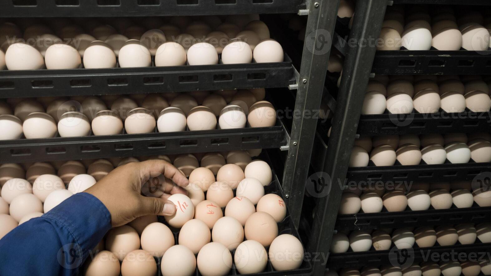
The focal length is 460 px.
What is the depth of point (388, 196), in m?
0.70
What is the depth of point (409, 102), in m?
0.63
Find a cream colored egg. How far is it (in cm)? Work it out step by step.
Location: (23, 57)
Opposite edges: (5, 55), (43, 61)
Size in the image = √((43 - 5)² + (61 - 55)²) = 38 px
Physical size ≈ 4.6 cm
Distance = focal length × physical size / size in the image = 460 × 4.6 / 38 = 55.7 cm
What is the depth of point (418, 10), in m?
0.64
